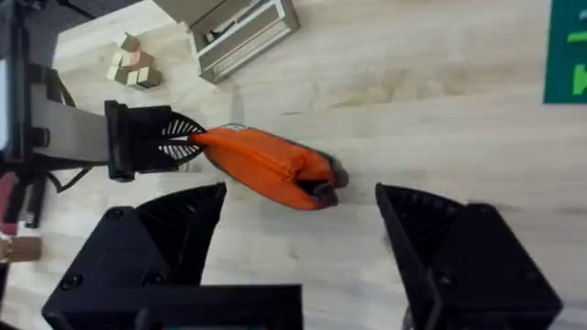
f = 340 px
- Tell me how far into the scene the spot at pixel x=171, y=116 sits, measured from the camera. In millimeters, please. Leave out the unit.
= 461
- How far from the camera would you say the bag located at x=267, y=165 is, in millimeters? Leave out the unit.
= 412
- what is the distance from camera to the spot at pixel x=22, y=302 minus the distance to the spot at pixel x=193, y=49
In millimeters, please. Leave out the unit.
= 195
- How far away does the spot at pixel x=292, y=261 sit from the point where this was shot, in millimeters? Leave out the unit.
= 468
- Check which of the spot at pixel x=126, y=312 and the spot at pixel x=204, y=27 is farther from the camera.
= spot at pixel x=204, y=27
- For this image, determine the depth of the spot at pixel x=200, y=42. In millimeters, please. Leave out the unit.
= 608
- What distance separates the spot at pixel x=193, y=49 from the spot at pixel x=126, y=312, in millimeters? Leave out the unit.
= 568
